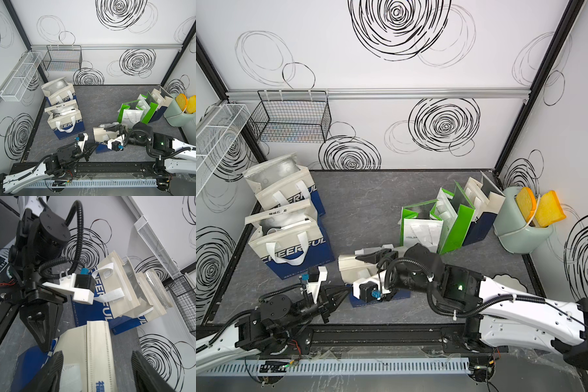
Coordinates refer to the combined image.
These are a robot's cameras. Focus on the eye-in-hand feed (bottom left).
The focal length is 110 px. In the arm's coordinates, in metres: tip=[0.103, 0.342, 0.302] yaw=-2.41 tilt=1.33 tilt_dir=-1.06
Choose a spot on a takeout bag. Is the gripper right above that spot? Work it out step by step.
Takeout bag: pixel (93, 348)
Spot straight below the gripper: (14, 389)
Gap right in the image ~ 0.024 m
Gap up in the image ~ 0.020 m
Image right, in the arm's axes = (cos(yaw), sin(yaw)) = (cos(-2.41), sin(-2.41)) = (-0.744, -0.668)
Image up, in the arm's axes = (-sin(yaw), cos(yaw)) = (0.668, -0.744)
Move = gap right * image right + gap up * image up = 0.024 * (-0.744, -0.668) + 0.020 * (0.668, -0.744) = (-0.004, -0.031) m
Target = tip + move = (0.103, 0.342) + (-0.004, -0.031) = (0.099, 0.311) m
Distance to move = sqrt((-0.004)**2 + (-0.031)**2) = 0.031 m
Lined up (within 0.02 m)? 0.031 >= 0.02, so no
